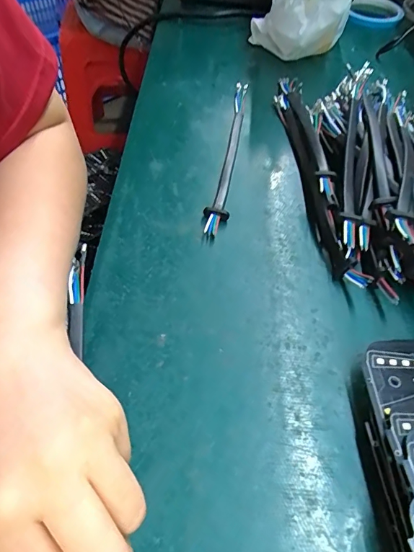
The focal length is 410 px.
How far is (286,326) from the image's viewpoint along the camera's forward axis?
0.910 feet

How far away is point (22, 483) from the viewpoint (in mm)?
140

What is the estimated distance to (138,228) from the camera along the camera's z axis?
0.32m

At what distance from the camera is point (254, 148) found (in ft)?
1.30

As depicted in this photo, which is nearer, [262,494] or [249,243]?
[262,494]

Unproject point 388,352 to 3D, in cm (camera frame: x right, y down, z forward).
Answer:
(10.9, 4.6, 24.7)

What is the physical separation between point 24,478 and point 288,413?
151mm

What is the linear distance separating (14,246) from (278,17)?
1.288 ft

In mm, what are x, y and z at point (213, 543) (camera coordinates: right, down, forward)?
(3, 131, 200)

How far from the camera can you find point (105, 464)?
0.16 meters

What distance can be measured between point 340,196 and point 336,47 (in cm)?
28.7

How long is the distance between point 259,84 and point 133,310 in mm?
325

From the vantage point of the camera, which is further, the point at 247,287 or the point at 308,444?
the point at 247,287

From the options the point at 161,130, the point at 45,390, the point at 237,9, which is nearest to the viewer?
the point at 45,390

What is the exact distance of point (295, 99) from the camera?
417mm

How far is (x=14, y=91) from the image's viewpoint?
0.829 ft

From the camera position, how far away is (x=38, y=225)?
0.809 ft

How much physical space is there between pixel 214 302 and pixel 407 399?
13.3cm

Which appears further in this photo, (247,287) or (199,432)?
(247,287)

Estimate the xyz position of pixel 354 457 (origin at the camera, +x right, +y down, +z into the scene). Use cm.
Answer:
(8.3, 10.2, 22.9)

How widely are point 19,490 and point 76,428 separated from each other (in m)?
0.03

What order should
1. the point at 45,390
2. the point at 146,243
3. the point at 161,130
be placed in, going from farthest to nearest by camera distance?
the point at 161,130 > the point at 146,243 > the point at 45,390

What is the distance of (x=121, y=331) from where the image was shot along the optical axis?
10.46 inches
